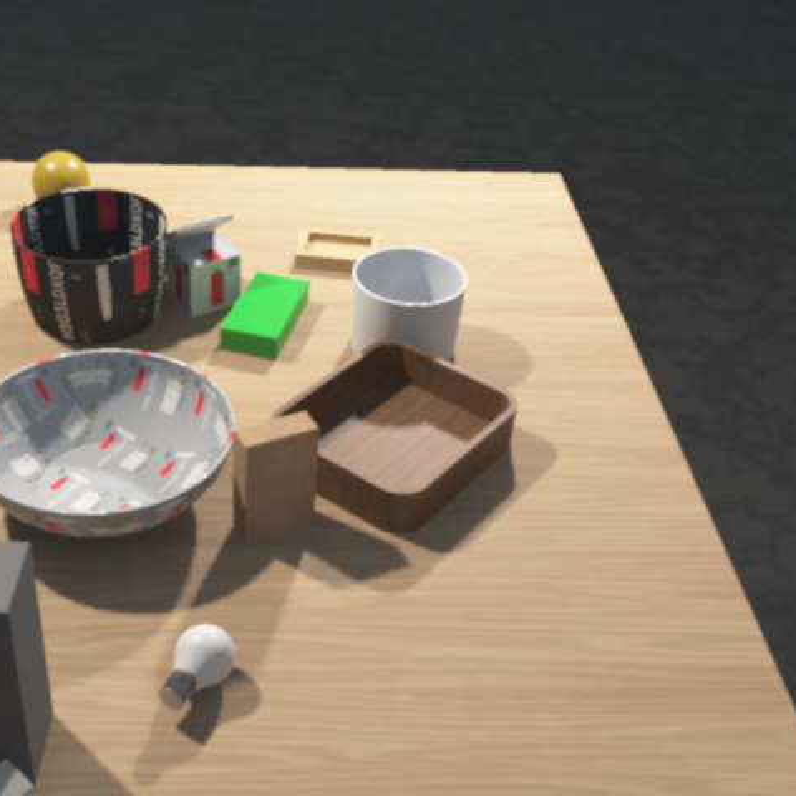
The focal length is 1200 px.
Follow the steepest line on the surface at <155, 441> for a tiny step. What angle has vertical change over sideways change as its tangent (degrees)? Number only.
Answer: 33
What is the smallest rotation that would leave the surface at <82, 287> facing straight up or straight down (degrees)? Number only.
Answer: 87
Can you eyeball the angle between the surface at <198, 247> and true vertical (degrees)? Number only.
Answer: 90
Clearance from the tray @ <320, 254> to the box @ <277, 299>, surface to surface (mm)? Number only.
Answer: 52
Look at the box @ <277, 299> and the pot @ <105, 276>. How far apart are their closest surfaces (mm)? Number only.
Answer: 61
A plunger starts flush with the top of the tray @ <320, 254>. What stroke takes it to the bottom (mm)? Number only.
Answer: 8
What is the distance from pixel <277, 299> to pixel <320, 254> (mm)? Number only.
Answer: 100
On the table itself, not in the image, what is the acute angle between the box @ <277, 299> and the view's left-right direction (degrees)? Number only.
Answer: 77
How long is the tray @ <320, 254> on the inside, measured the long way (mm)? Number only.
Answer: 61
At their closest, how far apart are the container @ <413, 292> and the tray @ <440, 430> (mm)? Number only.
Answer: 7
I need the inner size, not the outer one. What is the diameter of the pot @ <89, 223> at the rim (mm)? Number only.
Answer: 125
